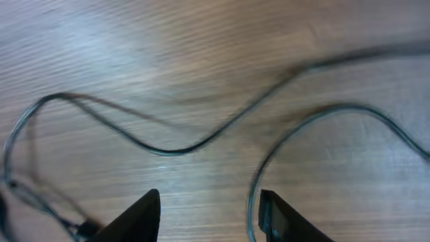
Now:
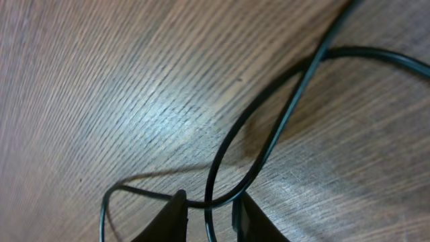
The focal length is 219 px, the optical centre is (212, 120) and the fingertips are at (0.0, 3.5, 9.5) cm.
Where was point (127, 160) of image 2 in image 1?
[81, 71]
